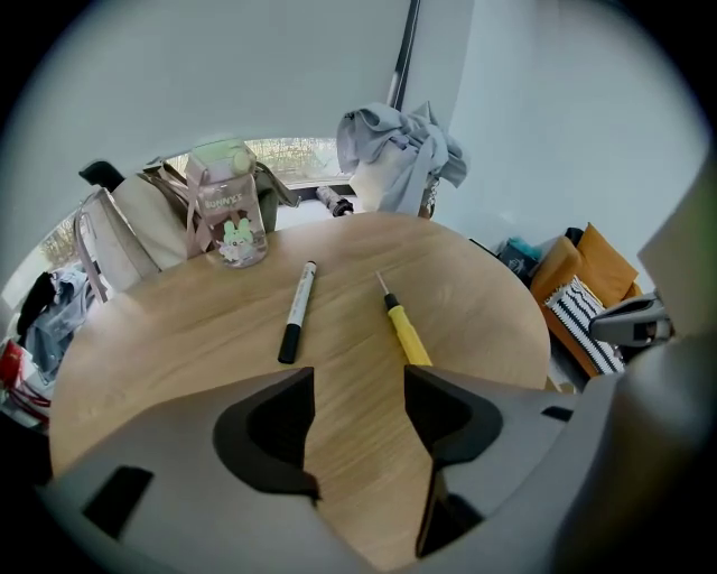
* **less depth (the marker located at (295, 313) vs the spot at pixel (467, 224)):** the marker located at (295, 313)
* **the spot at pixel (477, 352) distance from viewpoint:** 18.1 cm
* **distance from camera to the spot at pixel (244, 147):** 14.7 cm
* **estimated depth of the spot at pixel (474, 401):** 4.5 cm
* **more distant of the spot at pixel (319, 382) / the spot at pixel (445, 275):** the spot at pixel (445, 275)
